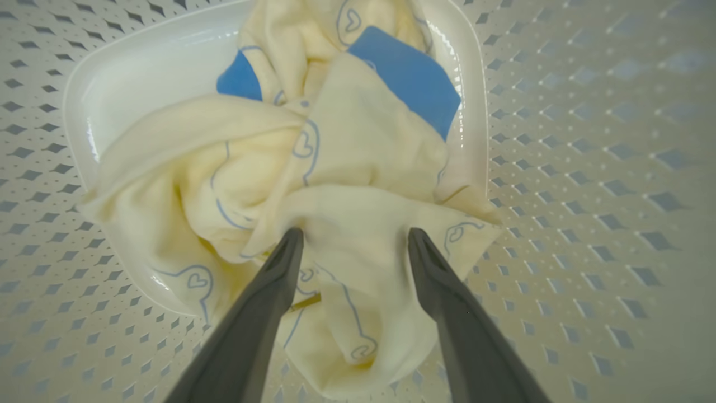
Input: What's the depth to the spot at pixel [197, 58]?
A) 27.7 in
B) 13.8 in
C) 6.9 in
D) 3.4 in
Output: C) 6.9 in
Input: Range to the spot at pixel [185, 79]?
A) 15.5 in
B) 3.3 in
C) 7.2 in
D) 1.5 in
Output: C) 7.2 in
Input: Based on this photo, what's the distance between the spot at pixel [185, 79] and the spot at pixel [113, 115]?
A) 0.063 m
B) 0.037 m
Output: A) 0.063 m
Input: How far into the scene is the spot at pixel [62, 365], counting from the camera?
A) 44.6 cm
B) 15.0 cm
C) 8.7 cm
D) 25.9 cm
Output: B) 15.0 cm
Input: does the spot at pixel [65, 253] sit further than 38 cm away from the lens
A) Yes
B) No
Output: B) No
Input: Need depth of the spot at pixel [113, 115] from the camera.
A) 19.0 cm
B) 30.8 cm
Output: A) 19.0 cm
